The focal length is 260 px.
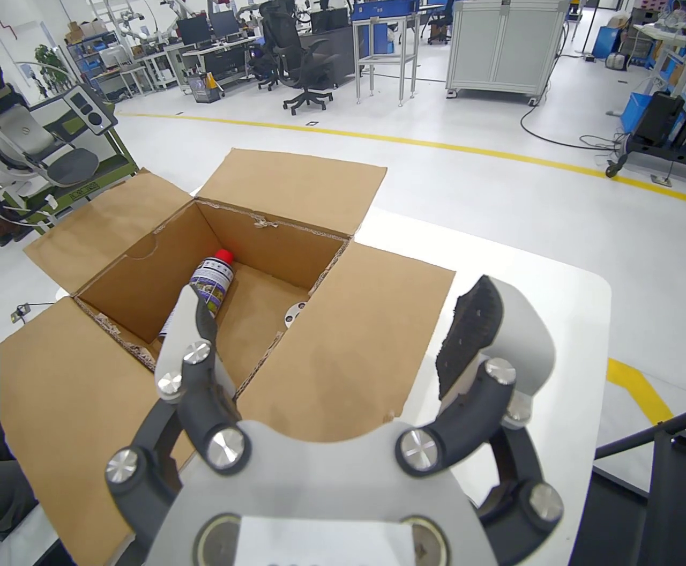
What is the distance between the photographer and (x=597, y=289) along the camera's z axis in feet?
1.247

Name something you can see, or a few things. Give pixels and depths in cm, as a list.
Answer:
- metal-framed cabinet [503, 48]: 226.1 cm

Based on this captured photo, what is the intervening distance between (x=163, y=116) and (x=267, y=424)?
552.7 centimetres

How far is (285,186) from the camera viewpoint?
381 mm

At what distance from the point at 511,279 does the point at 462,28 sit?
341.4 centimetres

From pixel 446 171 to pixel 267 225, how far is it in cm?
192.9

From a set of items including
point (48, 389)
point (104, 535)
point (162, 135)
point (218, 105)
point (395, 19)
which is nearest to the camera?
point (104, 535)

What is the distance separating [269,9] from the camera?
272.4 cm

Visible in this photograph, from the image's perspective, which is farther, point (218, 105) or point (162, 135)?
point (218, 105)

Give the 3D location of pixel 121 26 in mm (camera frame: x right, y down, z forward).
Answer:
(-3725, -4594, 4124)

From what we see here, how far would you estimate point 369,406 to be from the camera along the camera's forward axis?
19.0 cm

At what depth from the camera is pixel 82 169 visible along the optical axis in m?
0.314

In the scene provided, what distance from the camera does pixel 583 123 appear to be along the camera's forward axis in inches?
80.52

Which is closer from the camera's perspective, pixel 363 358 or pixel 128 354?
pixel 363 358

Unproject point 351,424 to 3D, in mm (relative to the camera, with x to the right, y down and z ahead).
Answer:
(16, 106, 185)

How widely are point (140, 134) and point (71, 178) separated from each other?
4.657m

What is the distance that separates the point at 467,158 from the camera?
1942 mm

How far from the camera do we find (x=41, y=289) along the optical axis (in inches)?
60.33
